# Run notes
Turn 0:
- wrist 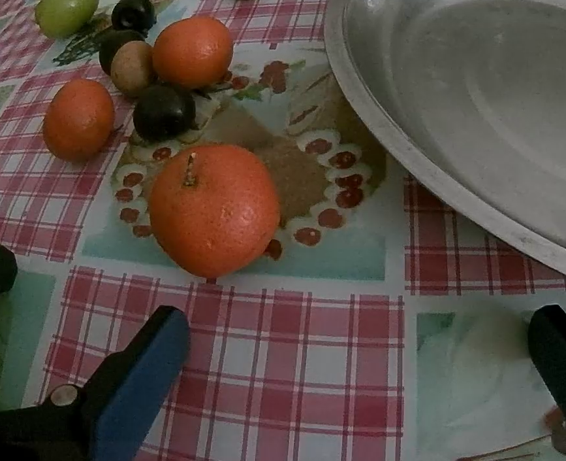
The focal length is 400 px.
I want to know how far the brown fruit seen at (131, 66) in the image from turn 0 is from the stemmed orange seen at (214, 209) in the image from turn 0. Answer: It's about 4.1 inches.
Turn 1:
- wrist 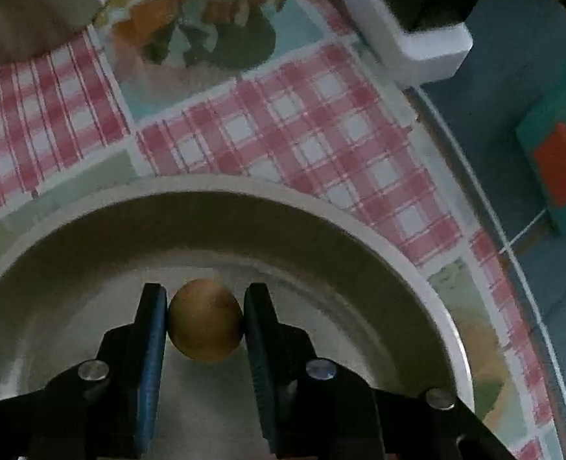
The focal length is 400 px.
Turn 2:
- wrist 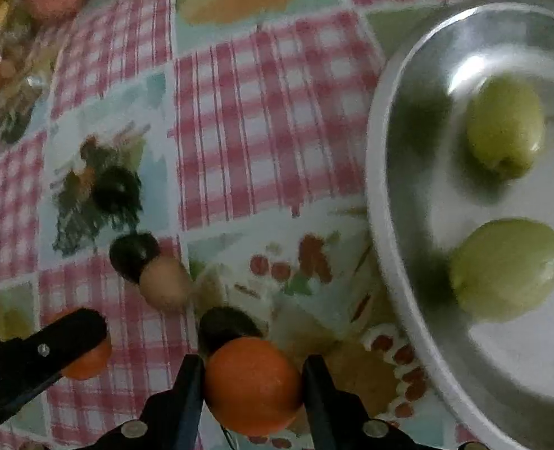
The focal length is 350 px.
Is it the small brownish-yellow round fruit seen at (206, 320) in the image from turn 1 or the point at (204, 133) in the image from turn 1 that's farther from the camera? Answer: The more distant is the point at (204, 133) in the image from turn 1.
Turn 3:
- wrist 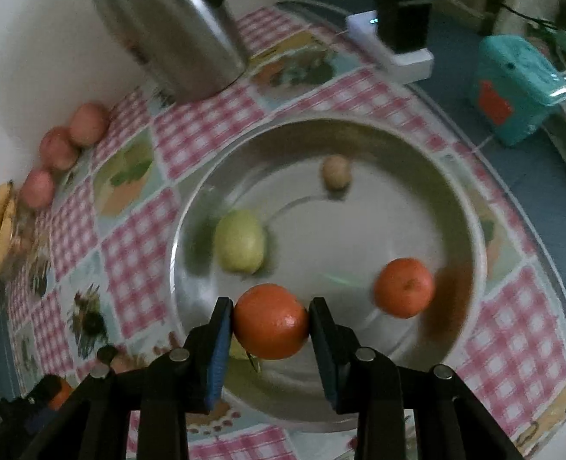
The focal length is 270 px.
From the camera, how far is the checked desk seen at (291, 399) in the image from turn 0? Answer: Roughly 4.1 inches from the viewpoint.
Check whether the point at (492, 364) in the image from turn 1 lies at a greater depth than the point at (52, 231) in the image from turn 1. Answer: Yes.
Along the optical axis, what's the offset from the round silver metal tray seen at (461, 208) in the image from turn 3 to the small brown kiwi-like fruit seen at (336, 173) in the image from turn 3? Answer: I'd say 1.7 inches.
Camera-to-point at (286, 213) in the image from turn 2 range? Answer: It's about 6.4 inches away.
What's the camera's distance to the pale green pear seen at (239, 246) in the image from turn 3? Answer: Roughly 7.2 inches.
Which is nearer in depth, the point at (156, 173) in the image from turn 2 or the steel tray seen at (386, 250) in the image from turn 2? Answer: It looks like the steel tray seen at (386, 250) in the image from turn 2 is nearer.
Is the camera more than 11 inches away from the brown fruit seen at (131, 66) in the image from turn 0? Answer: No.
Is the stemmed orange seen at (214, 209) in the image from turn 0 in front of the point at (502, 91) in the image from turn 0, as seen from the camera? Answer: Yes.
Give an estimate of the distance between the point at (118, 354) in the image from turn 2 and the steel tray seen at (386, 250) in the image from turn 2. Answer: Looks like 5.9 inches.
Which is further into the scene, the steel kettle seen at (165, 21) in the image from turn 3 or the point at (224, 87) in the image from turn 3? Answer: I'd go with the point at (224, 87) in the image from turn 3.
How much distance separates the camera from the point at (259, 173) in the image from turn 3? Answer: Somewhere near 8.8 inches.
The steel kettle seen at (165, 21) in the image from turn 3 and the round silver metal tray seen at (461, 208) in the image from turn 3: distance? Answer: ~11.9 inches
